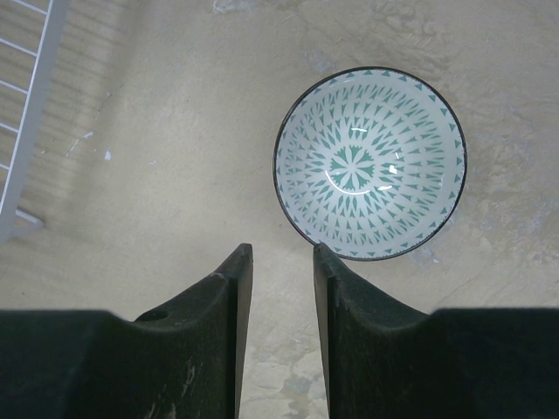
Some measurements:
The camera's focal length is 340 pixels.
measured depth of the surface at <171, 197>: 28.5 cm
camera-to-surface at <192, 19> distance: 25.8 cm
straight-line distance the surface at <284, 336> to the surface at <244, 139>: 17.6 cm
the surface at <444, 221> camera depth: 20.7 cm
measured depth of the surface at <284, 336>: 30.8 cm
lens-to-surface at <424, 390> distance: 3.9 cm
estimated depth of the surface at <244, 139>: 27.5 cm
